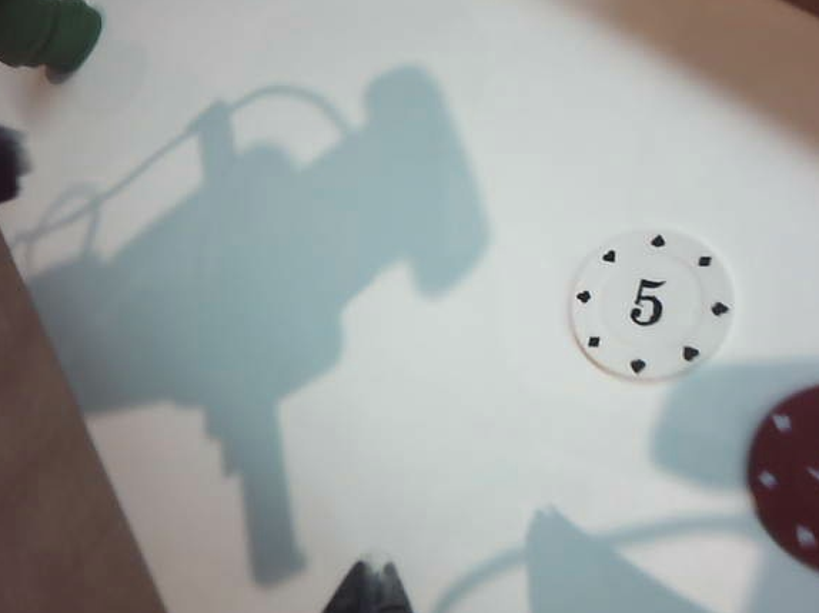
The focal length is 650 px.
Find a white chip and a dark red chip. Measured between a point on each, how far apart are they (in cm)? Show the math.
White chip: at (652, 307), depth: about 16.4 cm
Dark red chip: at (815, 471), depth: about 13.7 cm
Difference across the image: about 4.3 cm
Depth difference = 16.4 - 13.7 = 2.7 cm
Straight-line distance = sqrt(difference across the image^2 + depth difference^2) = sqrt(4.3^2 + 2.7^2) = 5.1 cm
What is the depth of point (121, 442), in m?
0.245
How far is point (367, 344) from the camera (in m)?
0.204
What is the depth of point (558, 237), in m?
0.182
